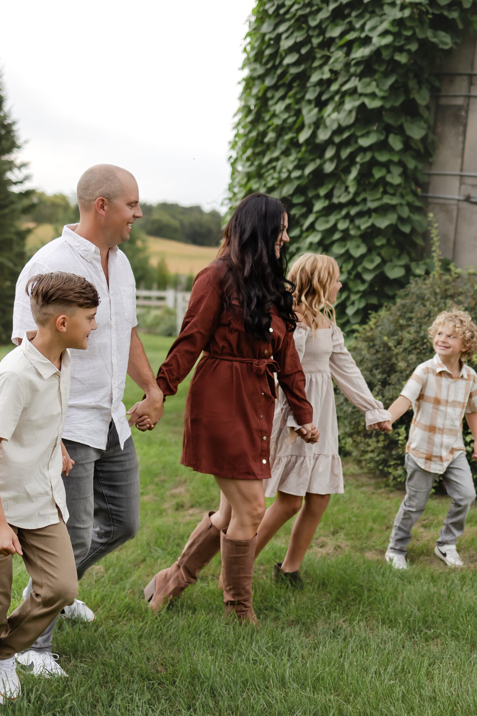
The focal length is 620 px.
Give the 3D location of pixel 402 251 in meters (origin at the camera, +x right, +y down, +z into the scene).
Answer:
(1.59, -1.03, 5.98)

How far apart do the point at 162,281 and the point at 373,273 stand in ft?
120

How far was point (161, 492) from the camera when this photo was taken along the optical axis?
17.1 ft

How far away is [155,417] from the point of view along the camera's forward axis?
281 cm

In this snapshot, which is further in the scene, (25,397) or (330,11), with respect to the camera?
(330,11)

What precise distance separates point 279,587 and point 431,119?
15.0 ft

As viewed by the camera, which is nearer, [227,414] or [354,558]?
[227,414]

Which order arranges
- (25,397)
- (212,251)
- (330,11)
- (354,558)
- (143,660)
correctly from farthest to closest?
(212,251), (330,11), (354,558), (143,660), (25,397)

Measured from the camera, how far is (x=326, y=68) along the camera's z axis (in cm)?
593

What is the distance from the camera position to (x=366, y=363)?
5402 millimetres

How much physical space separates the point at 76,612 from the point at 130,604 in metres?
0.30

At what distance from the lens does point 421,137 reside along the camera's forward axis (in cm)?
589

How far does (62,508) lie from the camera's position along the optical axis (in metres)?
2.37

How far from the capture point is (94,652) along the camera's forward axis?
2695 millimetres

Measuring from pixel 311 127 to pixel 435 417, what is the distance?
3.50 metres

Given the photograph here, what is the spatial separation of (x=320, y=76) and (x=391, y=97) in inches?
30.6

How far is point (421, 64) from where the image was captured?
5.65 m

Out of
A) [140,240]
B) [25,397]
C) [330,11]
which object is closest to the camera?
[25,397]

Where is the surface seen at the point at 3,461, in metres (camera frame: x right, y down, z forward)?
(-0.84, 0.37, 2.21)

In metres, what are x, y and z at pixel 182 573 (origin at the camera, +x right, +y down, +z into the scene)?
(-0.29, 1.11, 3.19)

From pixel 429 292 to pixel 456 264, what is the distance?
87cm

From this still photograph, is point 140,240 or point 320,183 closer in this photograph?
point 320,183

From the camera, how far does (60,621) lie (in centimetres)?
302
